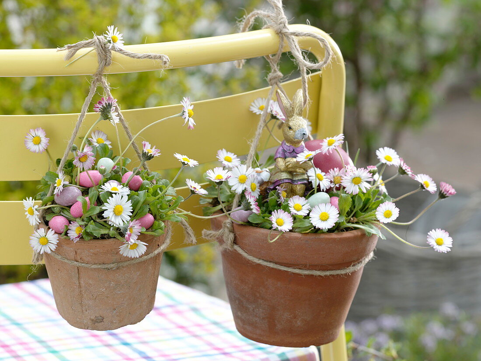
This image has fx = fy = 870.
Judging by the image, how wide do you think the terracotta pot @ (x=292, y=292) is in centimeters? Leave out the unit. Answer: 12
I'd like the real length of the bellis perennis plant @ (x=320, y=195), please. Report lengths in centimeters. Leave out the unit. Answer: 22
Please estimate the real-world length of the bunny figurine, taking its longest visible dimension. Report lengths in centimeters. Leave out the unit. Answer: 9
